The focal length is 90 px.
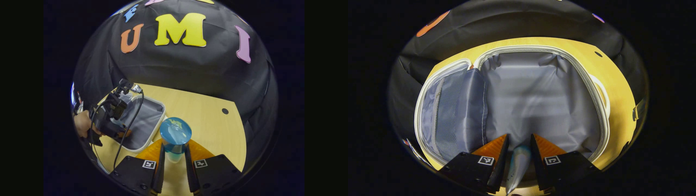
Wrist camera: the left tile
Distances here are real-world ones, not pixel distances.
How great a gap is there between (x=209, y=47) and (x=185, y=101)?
46.7cm

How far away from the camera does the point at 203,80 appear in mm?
627

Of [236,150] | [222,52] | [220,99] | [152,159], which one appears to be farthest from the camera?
[220,99]

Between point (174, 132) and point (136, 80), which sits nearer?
point (174, 132)

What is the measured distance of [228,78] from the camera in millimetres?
553

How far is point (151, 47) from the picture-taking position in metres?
0.512

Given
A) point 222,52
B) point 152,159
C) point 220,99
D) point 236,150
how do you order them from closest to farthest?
point 152,159 < point 236,150 < point 222,52 < point 220,99

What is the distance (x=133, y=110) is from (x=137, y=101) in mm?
68

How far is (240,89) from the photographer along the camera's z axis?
0.576 metres

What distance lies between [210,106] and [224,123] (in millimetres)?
166

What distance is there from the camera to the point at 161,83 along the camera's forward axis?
0.729 m

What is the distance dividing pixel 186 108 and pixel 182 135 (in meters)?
0.456

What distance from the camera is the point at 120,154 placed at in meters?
0.287

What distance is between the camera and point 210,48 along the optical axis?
44.0 centimetres

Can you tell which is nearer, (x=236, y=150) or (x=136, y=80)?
(x=236, y=150)

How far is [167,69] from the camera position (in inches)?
24.73

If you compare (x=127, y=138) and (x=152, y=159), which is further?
(x=127, y=138)

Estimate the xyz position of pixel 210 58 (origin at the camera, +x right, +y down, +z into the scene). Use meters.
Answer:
(0.252, -0.369, 0.489)

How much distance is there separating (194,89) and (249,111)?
67.9 cm

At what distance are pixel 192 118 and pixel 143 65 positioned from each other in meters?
0.592

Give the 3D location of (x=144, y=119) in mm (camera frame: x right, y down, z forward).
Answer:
(-143, 75, 429)

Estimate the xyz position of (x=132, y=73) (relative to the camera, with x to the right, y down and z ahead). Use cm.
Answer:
(-37.3, -34.4, 71.0)

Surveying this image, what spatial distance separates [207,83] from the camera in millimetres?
634
